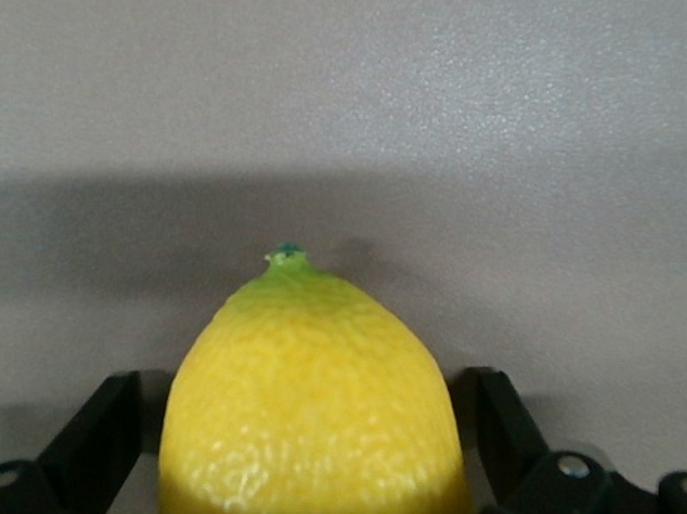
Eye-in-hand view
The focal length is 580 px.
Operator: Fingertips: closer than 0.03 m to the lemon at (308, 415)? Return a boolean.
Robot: False
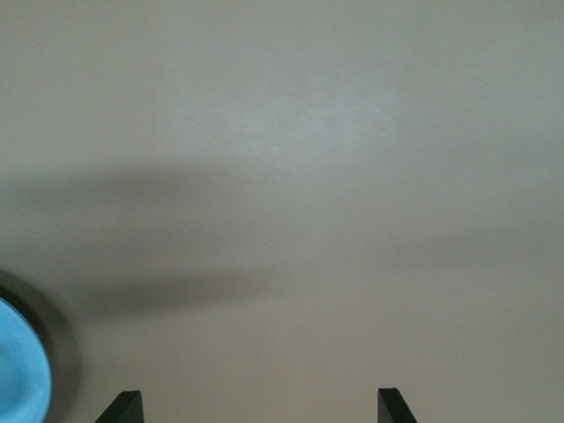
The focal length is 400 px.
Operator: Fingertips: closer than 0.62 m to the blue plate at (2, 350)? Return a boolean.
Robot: True
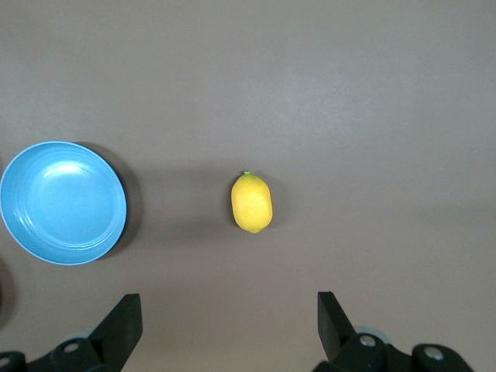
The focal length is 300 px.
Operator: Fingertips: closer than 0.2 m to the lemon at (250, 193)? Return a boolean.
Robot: False
